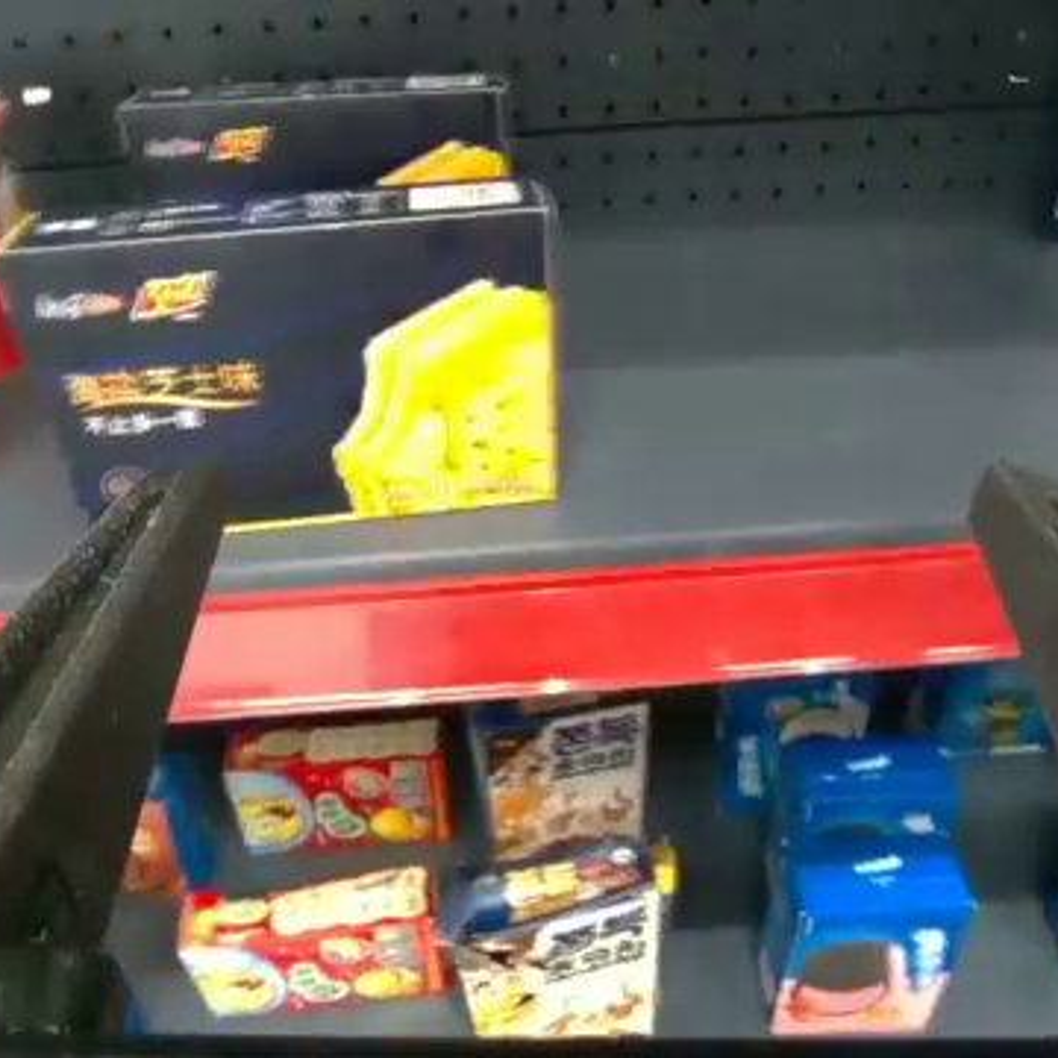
The object referred to as the waffle box near (298, 339) is roughly 0.160 meters long.
To fit around the waffle box near (298, 339), the fingers should spread 0.106 meters.
The camera is separated from the blue box near (871, 900) by 0.515 meters.
